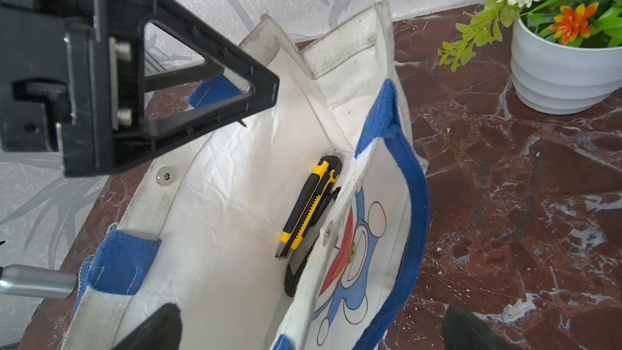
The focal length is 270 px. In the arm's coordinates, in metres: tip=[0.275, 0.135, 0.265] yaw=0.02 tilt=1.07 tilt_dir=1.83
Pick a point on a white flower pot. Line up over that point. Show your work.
White flower pot: pixel (564, 78)
Spot straight below the gripper: (403, 335)
Offset right in the picture ≈ 0.205 m
Offset up in the picture ≈ 0.210 m
Picture right, in the arm's axes = (cos(yaw), sin(yaw)) = (cos(0.02), sin(0.02)) = (1.000, 0.020)
Picture up, in the arm's axes = (-sin(yaw), cos(yaw)) = (-0.020, 1.000)
Move = offset right × picture right + offset up × picture up = 0.205 × (1.000, 0.020) + 0.210 × (-0.020, 1.000) = (0.201, 0.214) m
New position = tip + move = (0.275, 0.135) + (0.201, 0.214) = (0.476, 0.349) m
Distance to move = √(0.201² + 0.214²) = 0.294 m
Already lined up (within 0.02 m)? 0.294 ≥ 0.02, so no
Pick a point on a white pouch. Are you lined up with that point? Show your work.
White pouch: pixel (327, 109)
Spot straight below the gripper: (403, 335)
Offset right in the picture ≈ -0.022 m
Offset up in the picture ≈ 0.173 m
Picture right, in the arm's axes = (cos(yaw), sin(yaw)) = (cos(0.02), sin(0.02)) = (1.000, 0.020)
Picture up, in the arm's axes = (-sin(yaw), cos(yaw)) = (-0.020, 1.000)
Move = offset right × picture right + offset up × picture up = -0.022 × (1.000, 0.020) + 0.173 × (-0.020, 1.000) = (-0.025, 0.173) m
New position = tip + move = (0.275, 0.135) + (-0.025, 0.173) = (0.250, 0.308) m
Distance to move = √((-0.025)² + 0.173²) = 0.175 m
Lined up (within 0.02 m)? 0.175 ≥ 0.02, so no
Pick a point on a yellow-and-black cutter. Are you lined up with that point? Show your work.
Yellow-and-black cutter: pixel (324, 175)
Spot straight below the gripper: (403, 335)
Offset right in the picture ≈ -0.074 m
Offset up in the picture ≈ 0.184 m
Picture right, in the arm's axes = (cos(yaw), sin(yaw)) = (cos(0.02), sin(0.02)) = (1.000, 0.020)
Picture up, in the arm's axes = (-sin(yaw), cos(yaw)) = (-0.020, 1.000)
Move = offset right × picture right + offset up × picture up = -0.074 × (1.000, 0.020) + 0.184 × (-0.020, 1.000) = (-0.078, 0.183) m
New position = tip + move = (0.275, 0.135) + (-0.078, 0.183) = (0.197, 0.318) m
Distance to move = √((-0.078)² + 0.183²) = 0.199 m
Lined up (within 0.02 m)? 0.199 ≥ 0.02, so no
